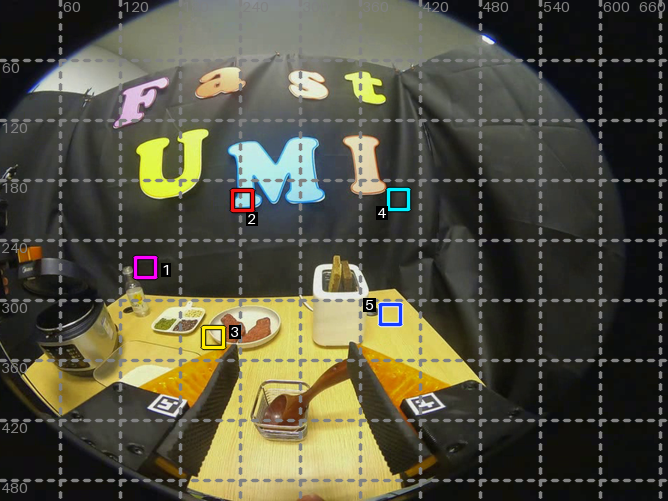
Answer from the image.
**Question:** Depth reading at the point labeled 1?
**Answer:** Its depth is about 71 centimeters.

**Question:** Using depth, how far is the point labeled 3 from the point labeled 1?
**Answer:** It comes to 59 centimeters.

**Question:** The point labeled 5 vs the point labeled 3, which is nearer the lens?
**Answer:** It's the point labeled 3.

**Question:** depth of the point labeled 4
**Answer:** Depth: 90 centimeters.

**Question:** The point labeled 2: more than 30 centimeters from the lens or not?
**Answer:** Yes.

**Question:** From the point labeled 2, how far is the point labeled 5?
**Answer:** The distance is about 70 centimeters.

